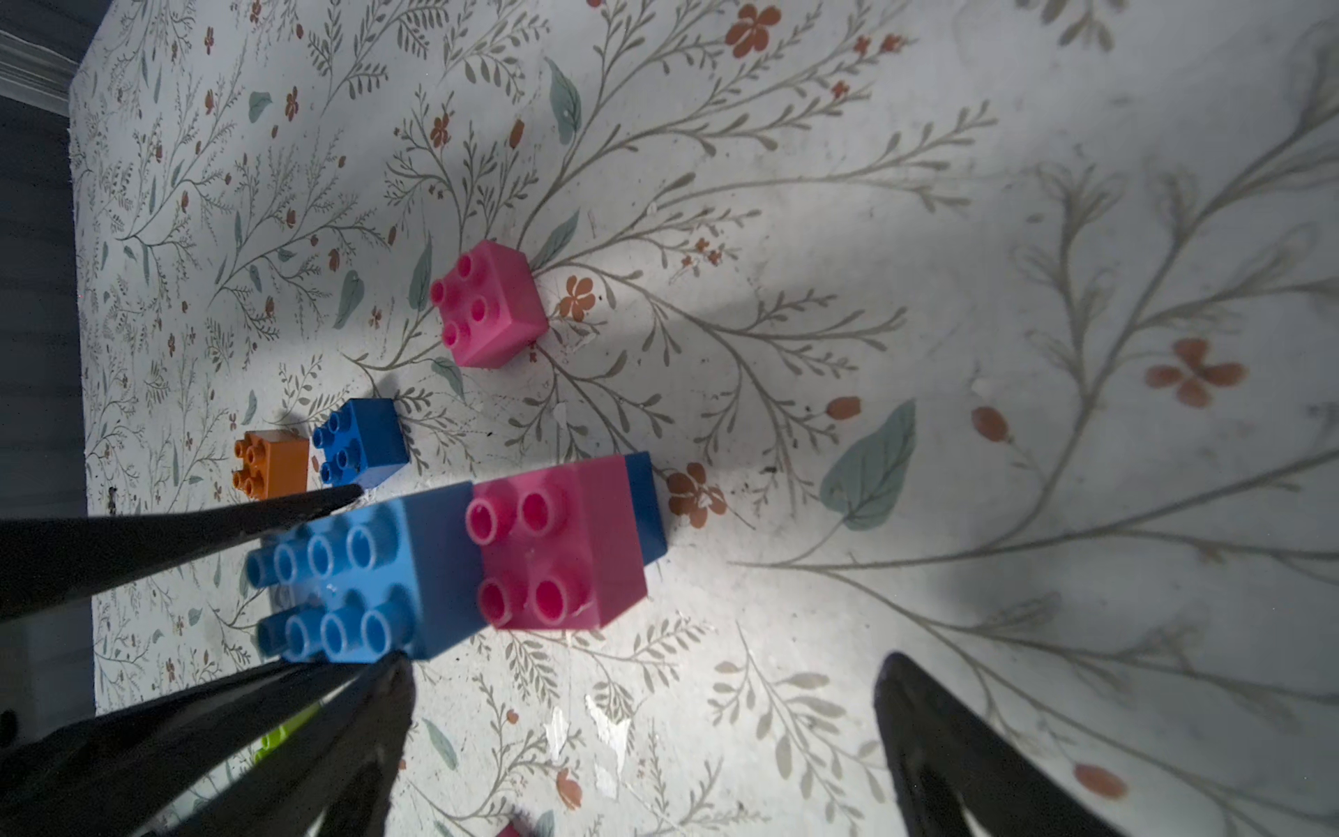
Q1. Is the width of the pink brick at pixel x=485, y=298 under 9 centimeters? Reply YES or NO.
A1. YES.

Q2. To get to the dark blue lego brick at pixel x=360, y=437, does the pink brick at pixel x=485, y=298 need to travel up or down in the frame?
A2. Down.

